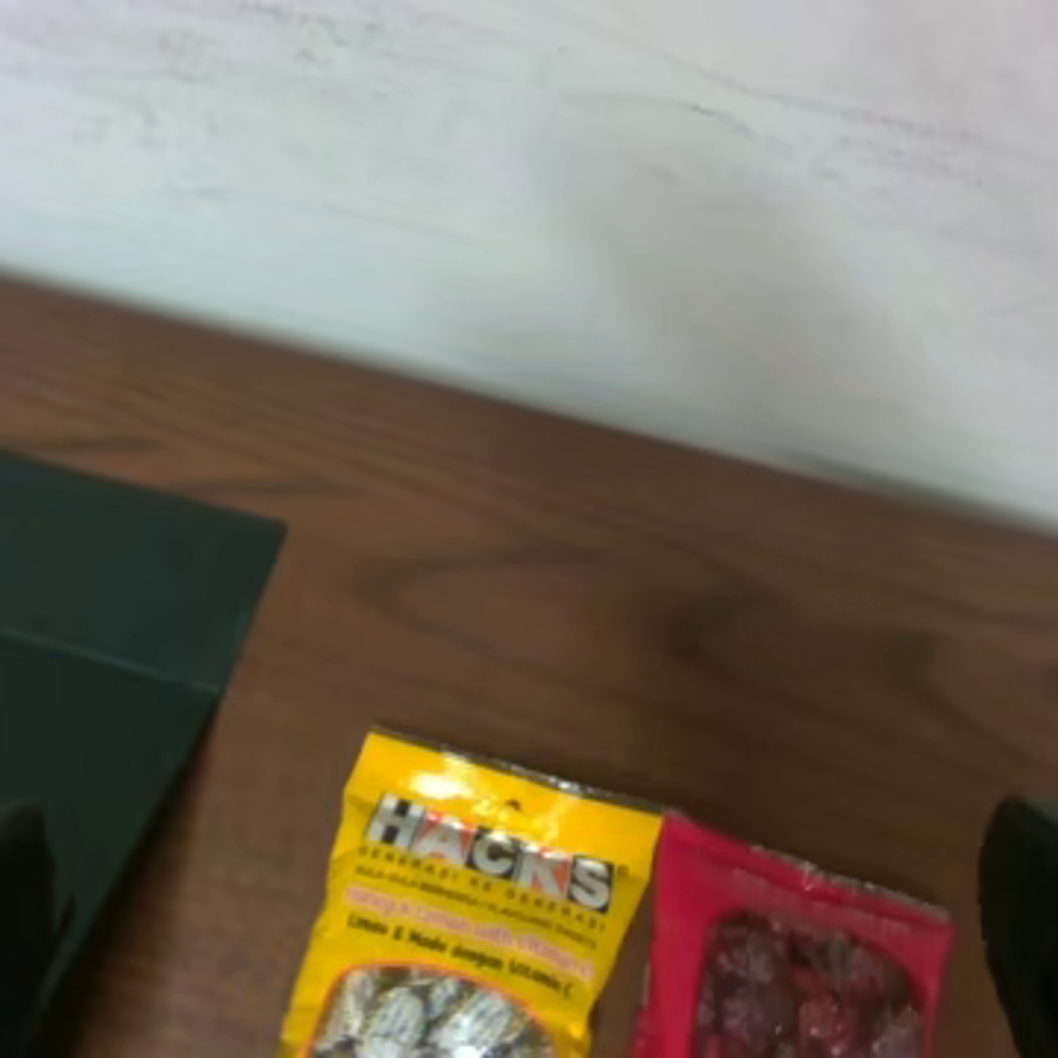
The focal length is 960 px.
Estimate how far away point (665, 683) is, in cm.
39.2
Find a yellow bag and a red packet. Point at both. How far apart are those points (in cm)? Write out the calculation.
Yellow bag: at (489, 865), depth ~ 33.3 cm
Red packet: at (794, 956), depth ~ 32.3 cm
Difference in the image plane ~ 10.8 cm
Depth difference = 33.3 - 32.3 = 1.0 cm
Distance = sqrt(difference in the image plane**2 + depth difference**2) = sqrt(10.8**2 + 1.0**2) = 10.8 cm
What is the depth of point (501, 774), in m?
0.35
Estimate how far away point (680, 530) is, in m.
0.43
